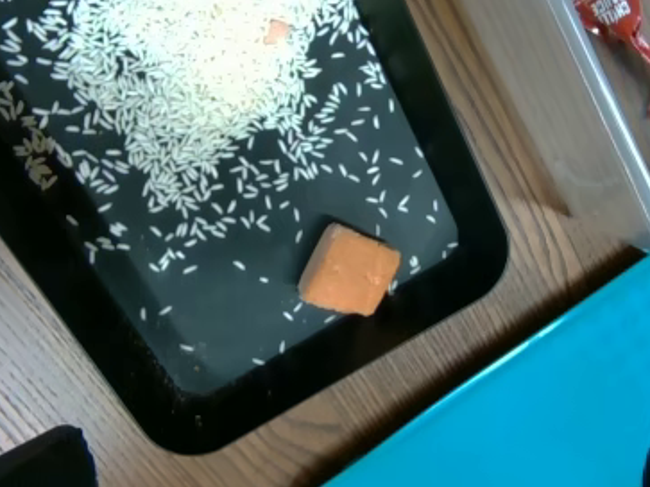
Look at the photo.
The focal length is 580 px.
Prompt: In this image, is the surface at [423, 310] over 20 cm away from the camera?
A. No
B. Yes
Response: B.

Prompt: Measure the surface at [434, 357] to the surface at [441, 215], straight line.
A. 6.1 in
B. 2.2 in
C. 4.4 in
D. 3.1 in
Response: D.

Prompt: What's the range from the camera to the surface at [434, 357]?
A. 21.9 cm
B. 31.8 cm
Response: B.

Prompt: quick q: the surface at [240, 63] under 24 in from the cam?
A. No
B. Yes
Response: B.

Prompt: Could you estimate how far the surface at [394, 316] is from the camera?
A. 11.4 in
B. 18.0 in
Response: A.

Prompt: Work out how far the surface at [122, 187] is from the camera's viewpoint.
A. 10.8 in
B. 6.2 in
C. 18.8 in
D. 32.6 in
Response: A.

